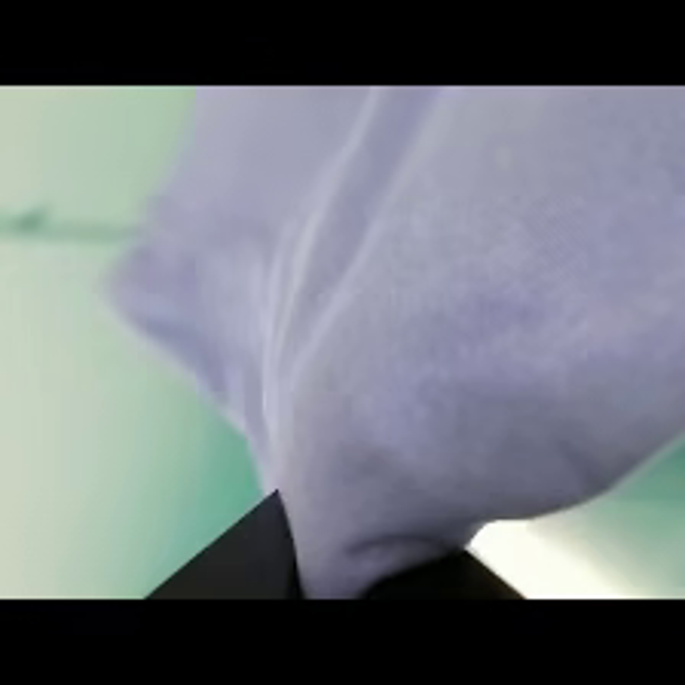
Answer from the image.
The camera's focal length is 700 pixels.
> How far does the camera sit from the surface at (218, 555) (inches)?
about 4.6 inches
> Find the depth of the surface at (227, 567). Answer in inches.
about 4.4 inches
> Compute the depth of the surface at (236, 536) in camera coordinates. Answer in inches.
about 5.0 inches
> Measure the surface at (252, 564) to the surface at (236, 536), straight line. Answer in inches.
about 0.5 inches
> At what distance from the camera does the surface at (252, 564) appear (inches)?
about 4.5 inches
